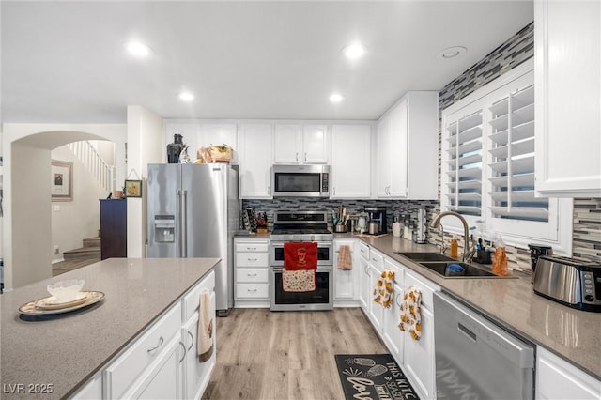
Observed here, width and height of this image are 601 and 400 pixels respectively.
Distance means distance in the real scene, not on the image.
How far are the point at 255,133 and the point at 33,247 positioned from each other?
386cm

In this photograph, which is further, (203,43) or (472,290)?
(203,43)

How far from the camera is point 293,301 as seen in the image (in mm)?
3236

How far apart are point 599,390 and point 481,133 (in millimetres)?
1738

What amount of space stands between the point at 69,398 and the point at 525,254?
222 cm

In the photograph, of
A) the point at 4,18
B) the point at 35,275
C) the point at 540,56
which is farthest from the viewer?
the point at 35,275

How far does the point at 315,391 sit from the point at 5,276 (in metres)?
4.66

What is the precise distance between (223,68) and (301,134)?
5.28 feet

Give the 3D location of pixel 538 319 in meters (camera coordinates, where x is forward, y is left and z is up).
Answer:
(1.05, -0.91, -0.46)

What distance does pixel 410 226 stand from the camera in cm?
329

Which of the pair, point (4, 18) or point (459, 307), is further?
point (4, 18)

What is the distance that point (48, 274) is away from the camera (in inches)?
172

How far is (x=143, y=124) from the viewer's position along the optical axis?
10.4 feet

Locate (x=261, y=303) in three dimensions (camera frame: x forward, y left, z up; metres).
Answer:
(3.35, 0.48, -1.28)

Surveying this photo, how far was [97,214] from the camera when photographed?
675cm

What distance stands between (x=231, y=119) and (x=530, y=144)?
3.15 meters

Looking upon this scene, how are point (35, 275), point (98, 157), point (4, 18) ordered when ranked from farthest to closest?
point (98, 157)
point (35, 275)
point (4, 18)

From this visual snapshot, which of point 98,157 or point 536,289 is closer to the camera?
point 536,289

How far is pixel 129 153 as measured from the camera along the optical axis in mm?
3115

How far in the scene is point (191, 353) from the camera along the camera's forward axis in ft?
5.08

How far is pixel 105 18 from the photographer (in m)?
1.60

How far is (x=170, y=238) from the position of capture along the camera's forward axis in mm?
3059

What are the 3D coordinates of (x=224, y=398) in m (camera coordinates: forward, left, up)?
(1.86, 0.52, -1.36)
